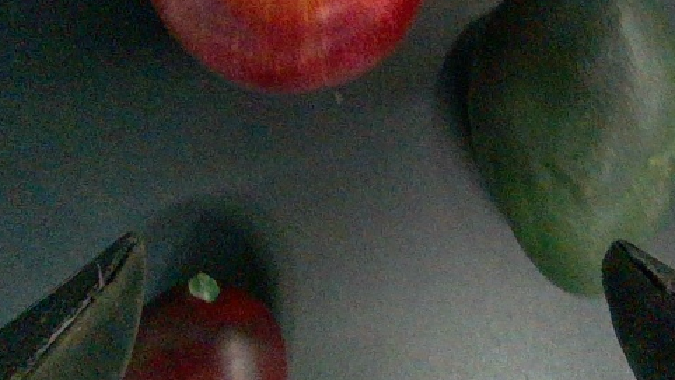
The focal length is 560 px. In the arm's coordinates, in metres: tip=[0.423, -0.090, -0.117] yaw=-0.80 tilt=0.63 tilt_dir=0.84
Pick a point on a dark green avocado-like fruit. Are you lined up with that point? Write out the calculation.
Dark green avocado-like fruit: at (577, 100)
Going straight down, the gripper lands at: (361, 226)
Offset right in the image ≈ 0.053 m
Offset up in the image ≈ 0.035 m
Image right, in the arm's axes = (cos(yaw), sin(yaw)) = (cos(-0.80), sin(-0.80)) = (0.697, -0.717)
Image up, in the arm's axes = (-sin(yaw), cos(yaw)) = (0.717, 0.697)
Move = offset right × image right + offset up × image up = 0.053 × (0.697, -0.717) + 0.035 × (0.717, 0.697) = (0.062, -0.014) m
Goal = tip + move = (0.423, -0.090) + (0.062, -0.014) = (0.485, -0.104) m
Distance to move = √(0.062² + (-0.014)²) = 0.064 m
Lined up (within 0.02 m)? 0.064 ≥ 0.02, so no
